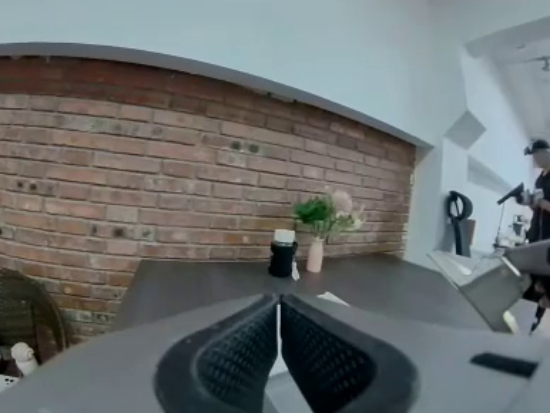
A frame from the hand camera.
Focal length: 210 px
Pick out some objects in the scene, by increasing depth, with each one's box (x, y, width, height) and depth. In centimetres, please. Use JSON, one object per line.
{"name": "flower bouquet", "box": [294, 191, 69, 81], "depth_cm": 77.1}
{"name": "pink flower vase", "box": [306, 236, 17, 37], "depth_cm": 78.7}

